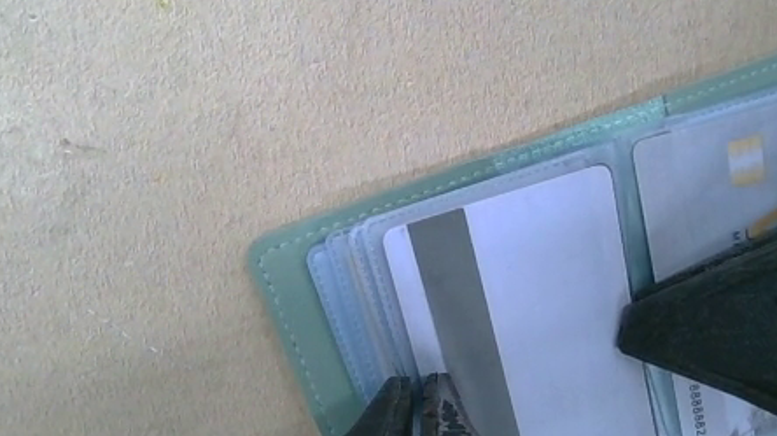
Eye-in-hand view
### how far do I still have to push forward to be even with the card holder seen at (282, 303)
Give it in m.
0.016 m

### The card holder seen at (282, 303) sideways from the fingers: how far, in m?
Left: 0.030 m

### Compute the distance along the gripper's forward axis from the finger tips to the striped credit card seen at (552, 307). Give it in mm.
20 mm

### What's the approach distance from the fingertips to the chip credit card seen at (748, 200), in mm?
46 mm

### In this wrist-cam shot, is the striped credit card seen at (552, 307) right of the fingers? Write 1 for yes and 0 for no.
1

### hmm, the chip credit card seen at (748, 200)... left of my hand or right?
Right

